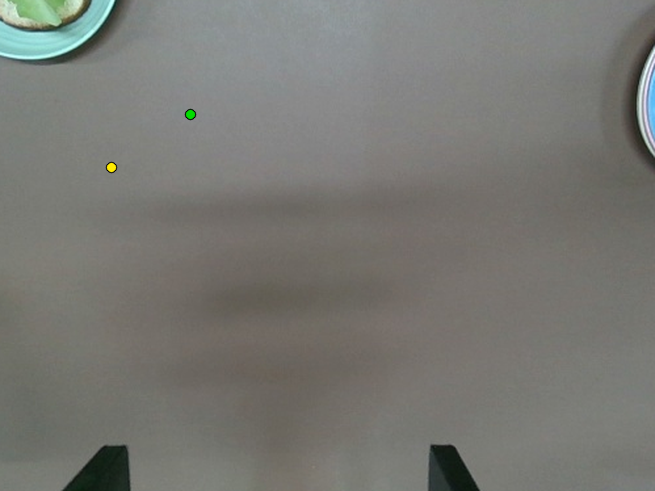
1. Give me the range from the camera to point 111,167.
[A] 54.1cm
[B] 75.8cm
[A] 54.1cm
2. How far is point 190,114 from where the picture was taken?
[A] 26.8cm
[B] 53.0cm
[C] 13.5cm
[B] 53.0cm
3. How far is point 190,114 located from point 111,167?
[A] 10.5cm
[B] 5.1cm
[A] 10.5cm
